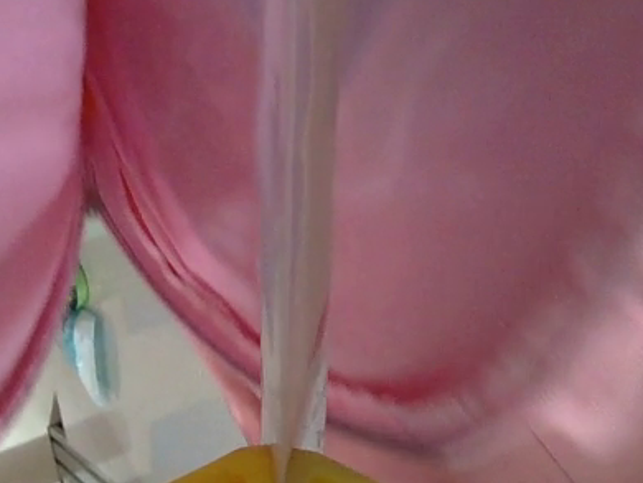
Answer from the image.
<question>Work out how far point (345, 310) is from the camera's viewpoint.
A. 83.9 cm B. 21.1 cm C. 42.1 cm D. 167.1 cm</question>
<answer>B. 21.1 cm</answer>
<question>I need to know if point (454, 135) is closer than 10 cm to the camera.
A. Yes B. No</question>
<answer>B. No</answer>
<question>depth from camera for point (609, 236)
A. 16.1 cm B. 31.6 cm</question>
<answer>A. 16.1 cm</answer>
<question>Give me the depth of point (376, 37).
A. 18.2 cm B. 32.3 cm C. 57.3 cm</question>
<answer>A. 18.2 cm</answer>
